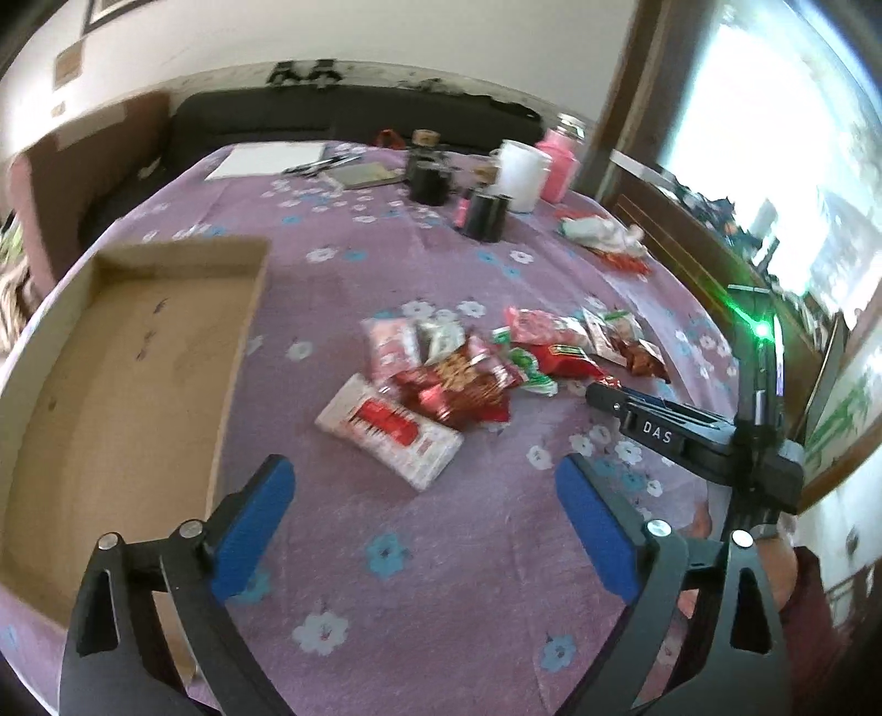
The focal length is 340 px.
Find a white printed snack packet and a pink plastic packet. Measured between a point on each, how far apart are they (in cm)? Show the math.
White printed snack packet: at (405, 441), depth ≈ 18.1 cm
Pink plastic packet: at (531, 326), depth ≈ 26.8 cm
Offset across the image ≈ 12.1 cm
Depth offset = 26.8 - 18.1 = 8.7 cm
Distance = √(offset across the image² + depth offset²) = √(12.1² + 8.7²) = 14.9 cm
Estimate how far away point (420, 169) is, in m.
0.409
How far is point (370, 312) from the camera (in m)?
0.266
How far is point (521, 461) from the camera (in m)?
0.202
